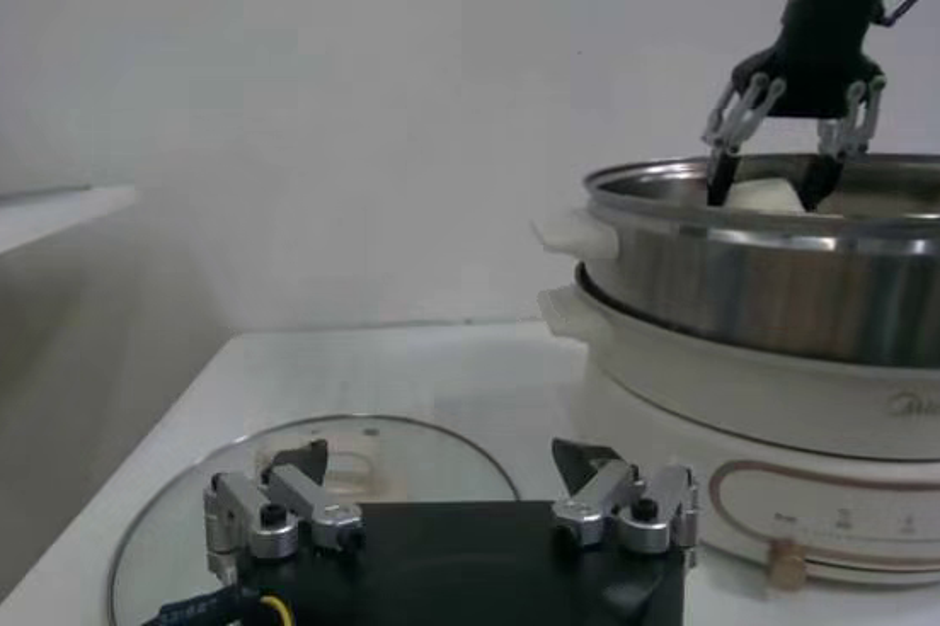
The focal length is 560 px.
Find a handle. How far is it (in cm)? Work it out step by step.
Position in the image: (571, 233)
Edges: (535, 234), (617, 234)
Size in pixels = 617 − 535 = 82 px
Physical size ≈ 5.3 cm
Distance from the camera = focal length × physical size / size in pixels = 560 × 5.3 / 82 = 36.2 cm
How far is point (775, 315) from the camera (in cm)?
28.1
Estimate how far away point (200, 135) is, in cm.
67.0
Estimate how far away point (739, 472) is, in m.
0.319
